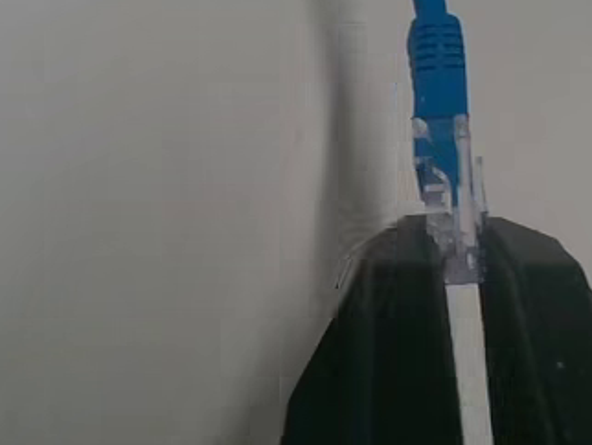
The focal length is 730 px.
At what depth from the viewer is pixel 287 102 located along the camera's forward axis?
14.9 centimetres

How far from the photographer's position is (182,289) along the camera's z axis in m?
0.126

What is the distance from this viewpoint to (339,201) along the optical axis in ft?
0.455

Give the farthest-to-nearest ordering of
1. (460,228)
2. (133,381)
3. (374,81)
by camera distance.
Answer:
1. (374,81)
2. (133,381)
3. (460,228)

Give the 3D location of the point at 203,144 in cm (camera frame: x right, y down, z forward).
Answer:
(-1.7, -1.5, 14.1)

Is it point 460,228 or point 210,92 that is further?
point 210,92

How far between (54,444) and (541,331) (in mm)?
77

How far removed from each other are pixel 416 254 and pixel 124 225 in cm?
6.5

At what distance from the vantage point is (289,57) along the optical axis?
0.155 m

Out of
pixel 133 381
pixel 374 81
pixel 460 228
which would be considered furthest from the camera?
pixel 374 81

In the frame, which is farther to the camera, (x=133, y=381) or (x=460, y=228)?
(x=133, y=381)

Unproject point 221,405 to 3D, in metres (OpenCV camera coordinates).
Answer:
(-0.011, 0.028, 0.118)

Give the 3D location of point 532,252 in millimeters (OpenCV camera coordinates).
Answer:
(26, 3, 79)

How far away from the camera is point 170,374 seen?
0.120m

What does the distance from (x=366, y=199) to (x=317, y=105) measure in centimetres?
2.4

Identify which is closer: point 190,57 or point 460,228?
point 460,228

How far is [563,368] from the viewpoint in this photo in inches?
2.53

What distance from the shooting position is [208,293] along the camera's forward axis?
0.415ft

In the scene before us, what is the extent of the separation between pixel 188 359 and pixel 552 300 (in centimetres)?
6.7

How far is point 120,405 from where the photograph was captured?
0.117 metres

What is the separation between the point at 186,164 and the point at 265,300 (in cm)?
3.1

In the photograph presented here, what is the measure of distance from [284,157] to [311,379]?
0.076 metres

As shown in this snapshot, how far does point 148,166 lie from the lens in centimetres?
13.7
